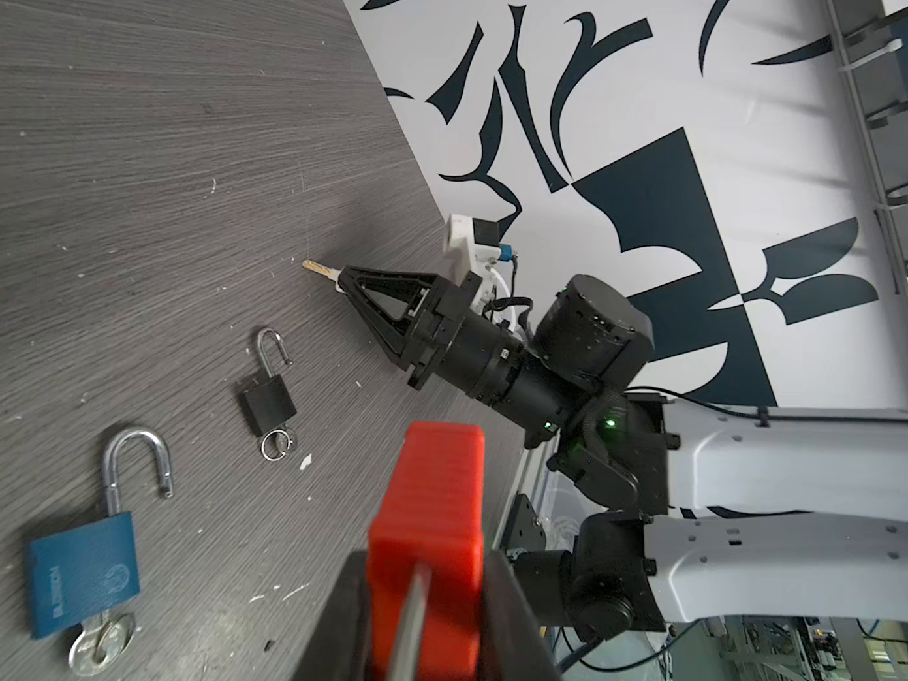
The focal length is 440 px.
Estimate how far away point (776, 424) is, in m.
0.293
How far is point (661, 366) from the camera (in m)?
0.621
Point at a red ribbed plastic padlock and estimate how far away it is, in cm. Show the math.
Pixel: (420, 538)
Opposite edges: (367, 566), (482, 571)
Span in pixels = √((482 − 367)² + (571 − 566)²) = 115 px
Physical span ≈ 1.8 cm
Depth = focal length × physical span / span in pixels = 440 × 1.8 / 115 = 6.9 cm
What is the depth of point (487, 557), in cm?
7.8
